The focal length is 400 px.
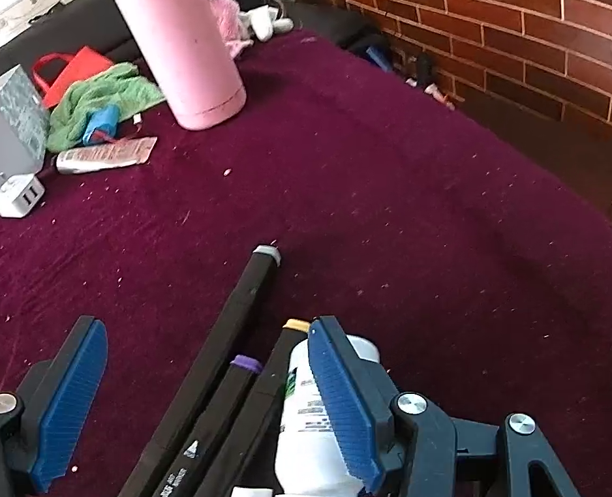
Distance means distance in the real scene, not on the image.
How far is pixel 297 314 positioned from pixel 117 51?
4.261ft

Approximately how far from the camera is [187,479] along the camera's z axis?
0.410 feet

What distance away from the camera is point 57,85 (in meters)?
0.916

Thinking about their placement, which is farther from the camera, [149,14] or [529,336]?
[149,14]

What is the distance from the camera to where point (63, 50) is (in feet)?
3.404

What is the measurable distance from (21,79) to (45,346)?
1.243 feet

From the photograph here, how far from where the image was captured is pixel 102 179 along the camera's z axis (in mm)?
304

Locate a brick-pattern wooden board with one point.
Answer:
(552, 24)

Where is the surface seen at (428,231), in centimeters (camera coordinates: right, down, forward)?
(6.3, -0.8, 19.7)

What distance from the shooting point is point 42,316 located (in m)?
0.211

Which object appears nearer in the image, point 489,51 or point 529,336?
point 529,336

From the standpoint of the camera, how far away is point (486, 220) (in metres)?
0.191

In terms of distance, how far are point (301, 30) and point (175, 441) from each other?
41.1cm

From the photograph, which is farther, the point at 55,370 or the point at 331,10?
the point at 331,10

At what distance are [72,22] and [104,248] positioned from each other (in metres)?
1.260

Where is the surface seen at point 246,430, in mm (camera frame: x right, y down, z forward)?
(-19, 67, 136)

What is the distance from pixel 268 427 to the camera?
13.6 cm

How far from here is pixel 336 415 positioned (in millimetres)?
93
